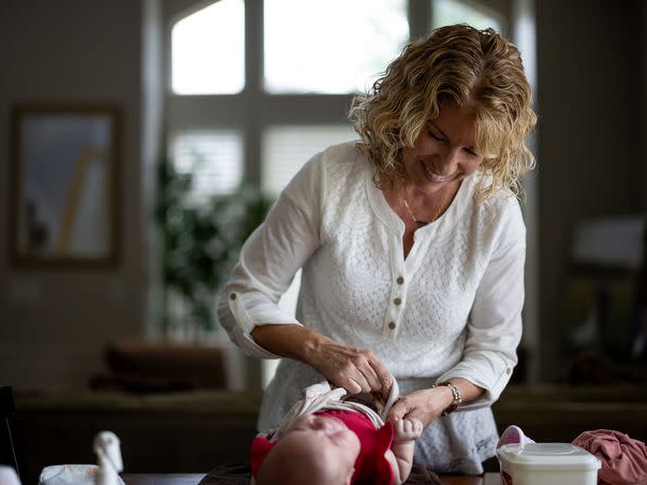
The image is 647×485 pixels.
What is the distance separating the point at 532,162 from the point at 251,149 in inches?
234

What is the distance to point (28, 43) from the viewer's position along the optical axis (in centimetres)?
698

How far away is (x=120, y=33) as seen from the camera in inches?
273

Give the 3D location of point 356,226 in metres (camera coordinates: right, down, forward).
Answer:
(0.06, -0.03, 1.70)

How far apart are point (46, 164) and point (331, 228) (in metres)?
5.67

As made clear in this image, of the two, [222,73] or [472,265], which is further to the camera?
[222,73]

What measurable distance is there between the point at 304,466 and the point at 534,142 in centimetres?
639

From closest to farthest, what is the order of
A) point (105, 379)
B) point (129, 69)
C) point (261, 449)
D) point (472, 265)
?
1. point (261, 449)
2. point (472, 265)
3. point (105, 379)
4. point (129, 69)

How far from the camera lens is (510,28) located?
24.7 feet

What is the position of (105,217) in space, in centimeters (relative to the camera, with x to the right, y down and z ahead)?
(-163, -19, 689)

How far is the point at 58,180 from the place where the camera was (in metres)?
6.92

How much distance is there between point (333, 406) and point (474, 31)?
0.70 meters

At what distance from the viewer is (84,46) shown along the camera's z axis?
6.96m

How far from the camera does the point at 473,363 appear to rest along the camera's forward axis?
1.65m

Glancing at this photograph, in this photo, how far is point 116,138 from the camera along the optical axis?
6873mm

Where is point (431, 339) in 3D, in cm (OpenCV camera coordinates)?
(20, 18, 170)

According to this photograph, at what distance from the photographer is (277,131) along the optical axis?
7596 millimetres

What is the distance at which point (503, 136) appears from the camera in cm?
160

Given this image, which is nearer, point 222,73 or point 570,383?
point 570,383

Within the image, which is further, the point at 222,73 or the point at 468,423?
the point at 222,73

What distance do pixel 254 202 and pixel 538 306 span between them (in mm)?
2343

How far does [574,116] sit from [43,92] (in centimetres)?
412

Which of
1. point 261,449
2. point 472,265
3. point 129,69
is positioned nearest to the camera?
point 261,449
